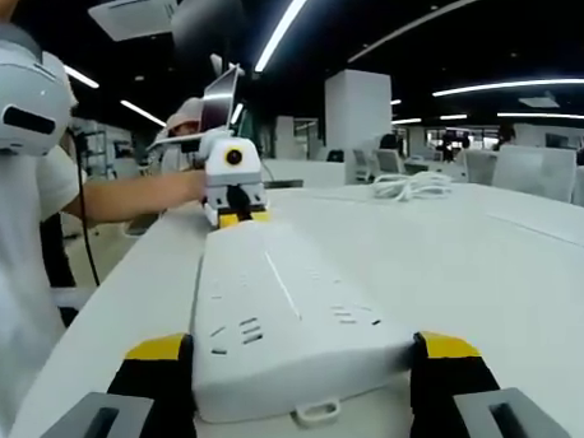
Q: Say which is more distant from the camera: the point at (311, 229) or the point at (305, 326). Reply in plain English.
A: the point at (311, 229)
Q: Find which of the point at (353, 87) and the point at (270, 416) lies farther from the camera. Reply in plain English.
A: The point at (353, 87) is further away.
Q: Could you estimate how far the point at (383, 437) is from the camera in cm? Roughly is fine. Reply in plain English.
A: 8 centimetres from the camera.
